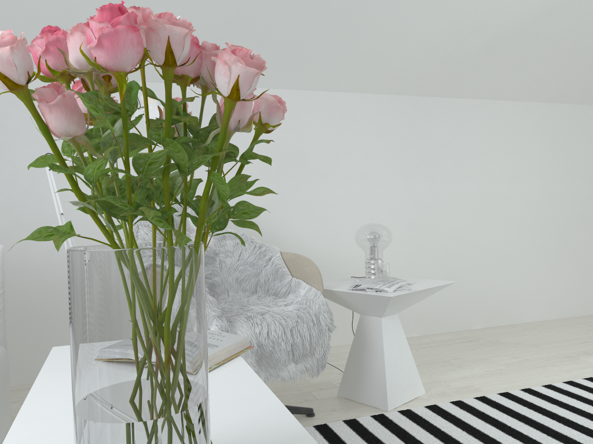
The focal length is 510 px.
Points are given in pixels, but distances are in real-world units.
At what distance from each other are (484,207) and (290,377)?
2.30 metres

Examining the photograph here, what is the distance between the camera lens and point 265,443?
76 cm

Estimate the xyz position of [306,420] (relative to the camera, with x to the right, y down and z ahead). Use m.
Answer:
(0.04, 0.82, 2.12)

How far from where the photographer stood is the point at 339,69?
122 inches

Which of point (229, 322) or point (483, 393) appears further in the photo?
point (483, 393)

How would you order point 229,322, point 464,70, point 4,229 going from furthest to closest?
point 464,70 > point 4,229 > point 229,322

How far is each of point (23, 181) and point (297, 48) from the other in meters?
1.65

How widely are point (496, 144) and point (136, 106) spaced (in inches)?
137

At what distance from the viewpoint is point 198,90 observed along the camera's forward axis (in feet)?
9.81

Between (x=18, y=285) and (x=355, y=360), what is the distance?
5.86ft

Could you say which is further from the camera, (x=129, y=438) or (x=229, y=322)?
(x=229, y=322)

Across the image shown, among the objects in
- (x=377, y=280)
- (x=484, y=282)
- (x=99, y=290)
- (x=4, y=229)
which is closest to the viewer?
(x=99, y=290)

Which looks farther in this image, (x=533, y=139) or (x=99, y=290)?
(x=533, y=139)

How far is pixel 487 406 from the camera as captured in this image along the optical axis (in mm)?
2203

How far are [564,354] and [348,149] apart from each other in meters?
1.75

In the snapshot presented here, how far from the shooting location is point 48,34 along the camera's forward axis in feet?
2.07

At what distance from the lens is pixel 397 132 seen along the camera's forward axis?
3.42 meters

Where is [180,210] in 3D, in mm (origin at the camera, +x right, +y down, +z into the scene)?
(-547, -56, 2420)

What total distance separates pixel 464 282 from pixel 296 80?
1811 mm

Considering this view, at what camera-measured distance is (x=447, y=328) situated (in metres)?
3.55

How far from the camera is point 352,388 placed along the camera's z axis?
7.64 ft

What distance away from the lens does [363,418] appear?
2108 millimetres

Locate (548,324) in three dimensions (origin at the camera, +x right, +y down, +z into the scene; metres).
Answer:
(1.81, 0.74, 3.69)
